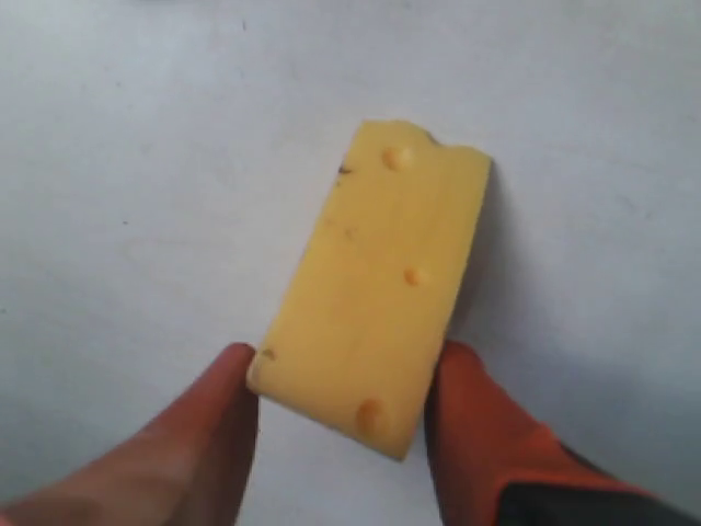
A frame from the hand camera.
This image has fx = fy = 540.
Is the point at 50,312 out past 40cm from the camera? no
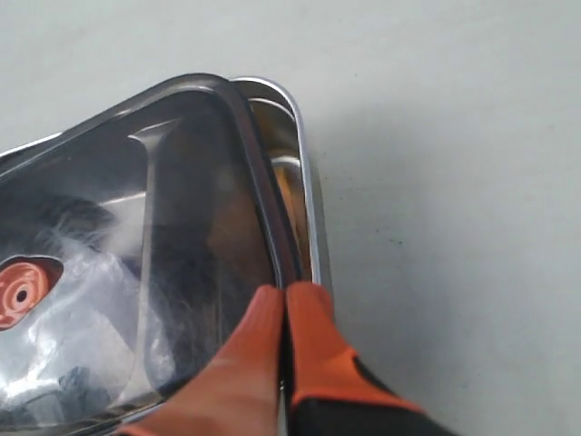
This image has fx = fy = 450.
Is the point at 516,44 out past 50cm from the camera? no
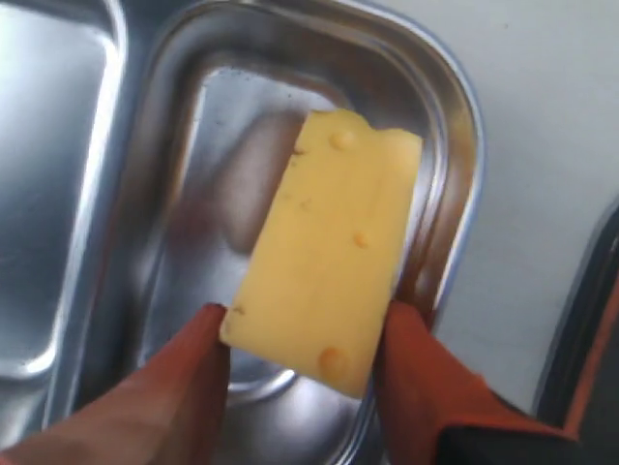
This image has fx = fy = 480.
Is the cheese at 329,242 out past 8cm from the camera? yes
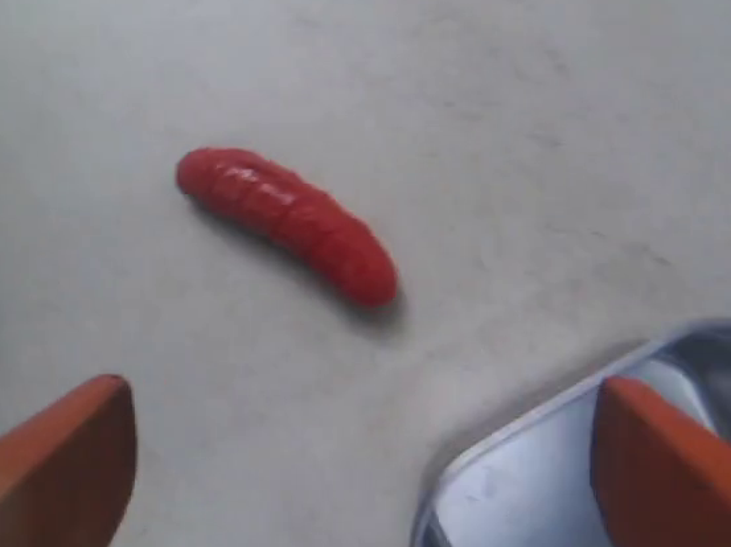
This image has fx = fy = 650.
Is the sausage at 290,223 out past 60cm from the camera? no
